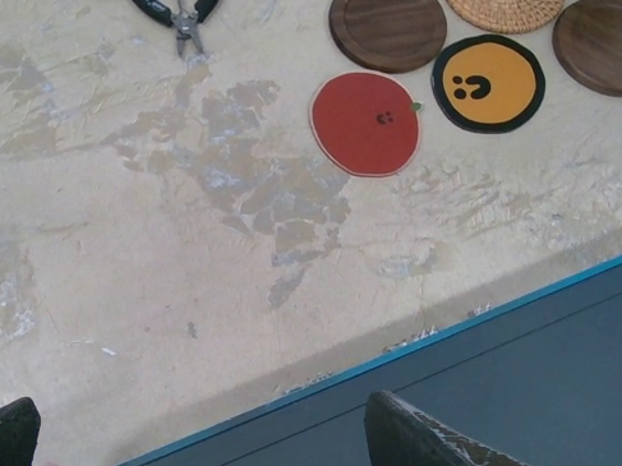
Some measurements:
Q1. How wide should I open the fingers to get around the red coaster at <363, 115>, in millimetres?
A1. 77 mm, roughly.

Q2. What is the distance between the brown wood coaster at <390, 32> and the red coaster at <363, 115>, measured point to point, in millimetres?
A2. It comes to 76 mm.

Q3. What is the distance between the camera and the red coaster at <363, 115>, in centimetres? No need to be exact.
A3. That's 40 cm.

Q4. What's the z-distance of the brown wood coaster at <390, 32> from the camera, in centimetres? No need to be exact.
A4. Roughly 41 cm.

